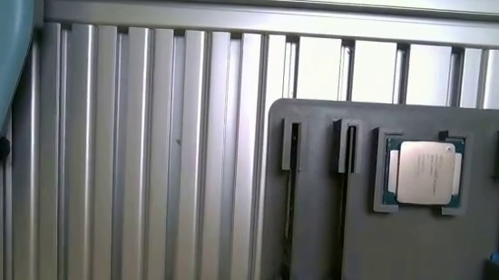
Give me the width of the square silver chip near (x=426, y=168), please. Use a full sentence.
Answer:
The square silver chip near (x=426, y=168) has a width of 3.8cm.
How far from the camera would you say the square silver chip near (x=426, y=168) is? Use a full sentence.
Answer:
The square silver chip near (x=426, y=168) has a depth from the camera of 24.0cm.
